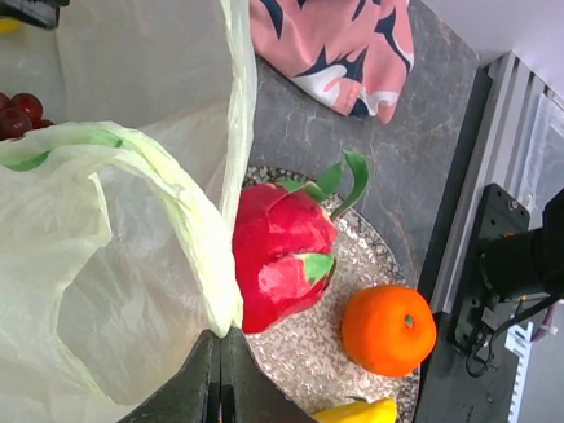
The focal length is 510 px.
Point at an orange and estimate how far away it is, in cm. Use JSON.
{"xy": [388, 326], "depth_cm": 38.4}
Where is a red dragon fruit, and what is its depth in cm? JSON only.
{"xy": [285, 232], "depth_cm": 30.9}
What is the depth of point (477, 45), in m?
0.652
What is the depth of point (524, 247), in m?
0.477
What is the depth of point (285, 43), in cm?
43.4
